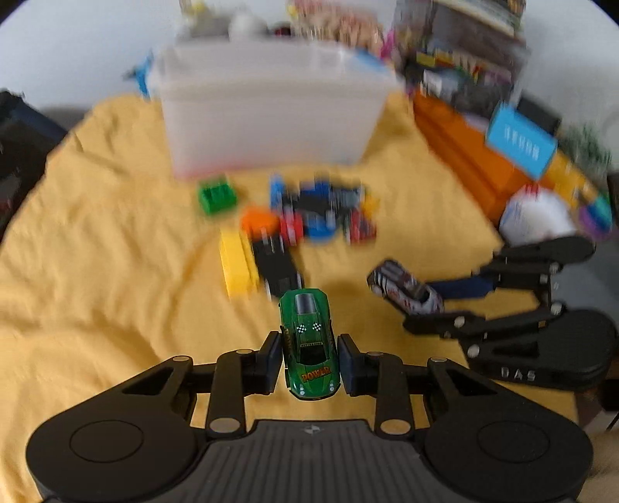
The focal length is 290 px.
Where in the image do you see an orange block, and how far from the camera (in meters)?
(259, 223), 0.264 meters

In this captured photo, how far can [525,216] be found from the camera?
12.31 inches

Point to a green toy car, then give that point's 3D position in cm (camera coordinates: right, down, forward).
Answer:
[310,344], at (0.0, 3.2, 13.1)

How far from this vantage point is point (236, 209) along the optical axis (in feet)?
0.943

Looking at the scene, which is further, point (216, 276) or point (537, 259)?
point (216, 276)

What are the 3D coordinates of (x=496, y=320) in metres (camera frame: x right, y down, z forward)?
(0.096, 0.023, 0.125)

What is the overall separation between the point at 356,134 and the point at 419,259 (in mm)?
171

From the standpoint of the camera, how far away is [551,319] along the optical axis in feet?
0.327

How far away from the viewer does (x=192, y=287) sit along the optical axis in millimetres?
228

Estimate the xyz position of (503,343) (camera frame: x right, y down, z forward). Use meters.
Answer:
(0.097, 0.033, 0.118)

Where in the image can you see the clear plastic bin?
[271,112]

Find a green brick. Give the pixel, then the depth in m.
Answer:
[217,195], 0.275 m

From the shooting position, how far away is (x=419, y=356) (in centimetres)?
21.6

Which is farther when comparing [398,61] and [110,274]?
[398,61]

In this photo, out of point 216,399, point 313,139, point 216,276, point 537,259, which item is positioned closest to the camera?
point 216,399

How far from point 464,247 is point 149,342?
0.332 metres

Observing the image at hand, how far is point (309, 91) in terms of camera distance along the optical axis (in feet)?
0.825

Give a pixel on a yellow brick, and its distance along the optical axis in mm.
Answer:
[236, 267], 217 mm

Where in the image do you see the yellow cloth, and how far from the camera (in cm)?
[97, 271], 21.4 cm

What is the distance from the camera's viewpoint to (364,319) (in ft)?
0.758

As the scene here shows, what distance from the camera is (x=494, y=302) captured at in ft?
0.859

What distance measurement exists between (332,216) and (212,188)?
0.127 m

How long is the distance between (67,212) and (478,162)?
1.840 ft
